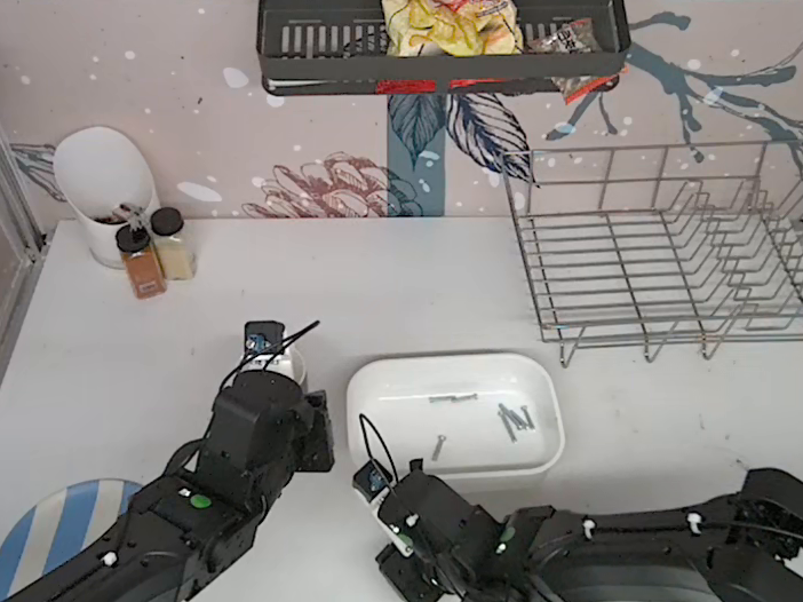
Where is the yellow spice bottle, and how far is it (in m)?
(167, 220), 1.125 m
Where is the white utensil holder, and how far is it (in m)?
(103, 172), 1.139 m
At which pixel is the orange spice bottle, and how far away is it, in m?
(144, 264), 1.123 m
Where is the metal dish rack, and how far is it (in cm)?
(710, 247), 112.6 cm
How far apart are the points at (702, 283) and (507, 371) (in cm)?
32.0
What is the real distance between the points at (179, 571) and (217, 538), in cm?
4.3
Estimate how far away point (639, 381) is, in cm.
107.7
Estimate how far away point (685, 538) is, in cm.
54.1
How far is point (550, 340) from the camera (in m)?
1.080
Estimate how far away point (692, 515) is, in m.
0.537
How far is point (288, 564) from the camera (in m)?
0.902
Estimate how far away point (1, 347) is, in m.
1.181
